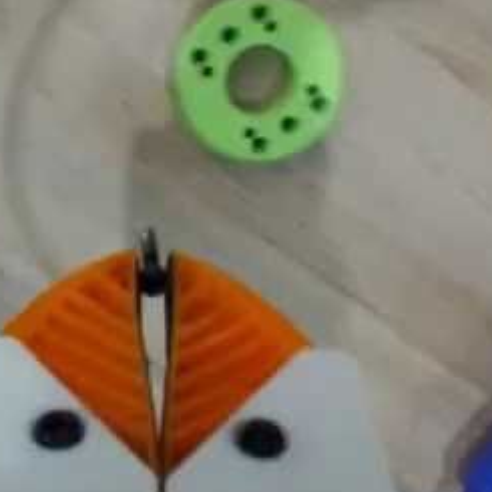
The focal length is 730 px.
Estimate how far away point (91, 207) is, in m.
0.434
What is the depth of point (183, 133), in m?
0.420
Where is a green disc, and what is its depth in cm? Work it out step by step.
Location: (256, 19)
Edge pixels: (173, 76), (342, 76)
Span in pixels = 342 − 173 = 169 px
Actual span ≈ 9.0 cm
Depth = focal length × actual span / span in pixels = 730 × 9.0 / 169 = 38.9 cm
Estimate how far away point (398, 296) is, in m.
0.449
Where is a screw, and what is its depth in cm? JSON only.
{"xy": [59, 426], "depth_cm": 14.2}
